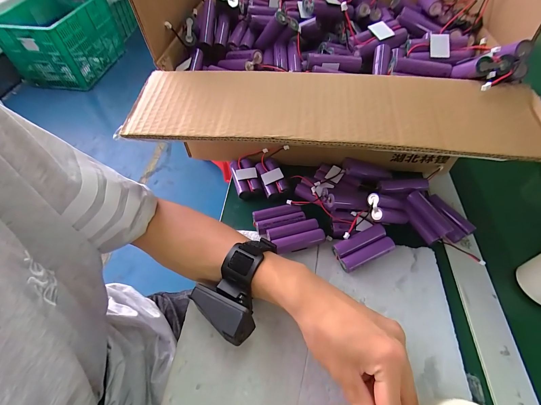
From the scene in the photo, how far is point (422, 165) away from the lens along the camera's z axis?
394 mm

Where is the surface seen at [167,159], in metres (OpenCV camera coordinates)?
(-0.580, -0.242, 1.479)

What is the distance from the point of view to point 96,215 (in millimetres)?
256

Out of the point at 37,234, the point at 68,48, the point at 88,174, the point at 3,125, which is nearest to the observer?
the point at 3,125

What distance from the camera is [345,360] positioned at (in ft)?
0.676

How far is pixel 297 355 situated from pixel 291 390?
30mm

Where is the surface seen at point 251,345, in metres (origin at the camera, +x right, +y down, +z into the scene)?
(-0.019, 0.145, 0.266)

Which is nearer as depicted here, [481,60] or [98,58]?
[481,60]

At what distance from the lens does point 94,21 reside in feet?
5.905

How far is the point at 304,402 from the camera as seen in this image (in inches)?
9.45

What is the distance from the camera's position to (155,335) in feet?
1.373

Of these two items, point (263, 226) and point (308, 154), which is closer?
point (263, 226)

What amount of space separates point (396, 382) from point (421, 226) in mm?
207

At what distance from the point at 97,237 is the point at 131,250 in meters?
0.951

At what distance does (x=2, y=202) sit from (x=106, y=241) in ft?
0.352

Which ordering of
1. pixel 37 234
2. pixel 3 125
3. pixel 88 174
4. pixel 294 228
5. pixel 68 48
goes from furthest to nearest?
pixel 68 48, pixel 294 228, pixel 88 174, pixel 37 234, pixel 3 125

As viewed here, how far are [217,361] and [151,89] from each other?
0.290m

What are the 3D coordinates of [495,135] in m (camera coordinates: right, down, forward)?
(0.211, -0.063, 0.246)

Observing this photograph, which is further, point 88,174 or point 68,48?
point 68,48

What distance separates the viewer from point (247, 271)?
251 mm

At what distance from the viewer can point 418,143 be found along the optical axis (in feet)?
1.154

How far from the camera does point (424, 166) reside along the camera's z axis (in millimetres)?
395

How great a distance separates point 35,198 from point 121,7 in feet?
8.387
